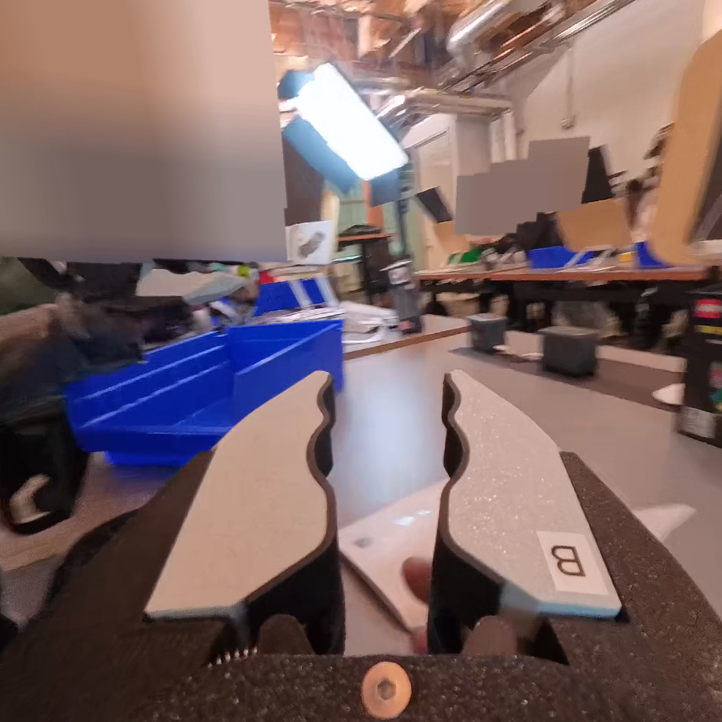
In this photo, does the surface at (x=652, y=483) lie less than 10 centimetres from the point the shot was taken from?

No

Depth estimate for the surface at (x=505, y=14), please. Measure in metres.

Approx. 3.759 metres

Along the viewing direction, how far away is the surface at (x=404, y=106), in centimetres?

Approx. 522.6 centimetres

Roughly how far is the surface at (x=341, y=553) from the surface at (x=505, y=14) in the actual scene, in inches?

Approx. 188.0 inches

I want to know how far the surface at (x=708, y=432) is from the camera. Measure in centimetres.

Approx. 34.0 centimetres

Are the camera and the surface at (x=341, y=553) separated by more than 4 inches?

Yes

